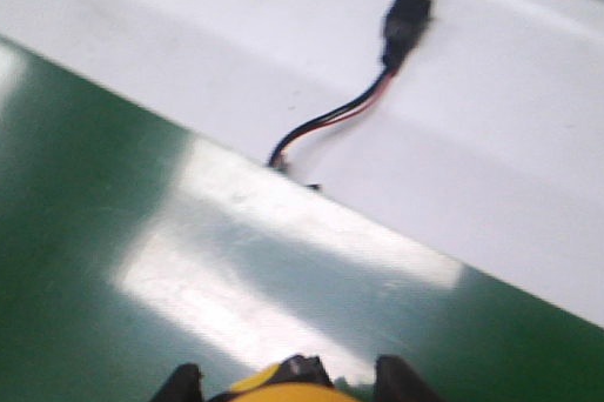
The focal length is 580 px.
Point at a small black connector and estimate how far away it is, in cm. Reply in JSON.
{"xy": [407, 20], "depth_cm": 30.0}
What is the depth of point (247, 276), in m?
0.216
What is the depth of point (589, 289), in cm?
26.6
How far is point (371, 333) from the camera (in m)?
0.205
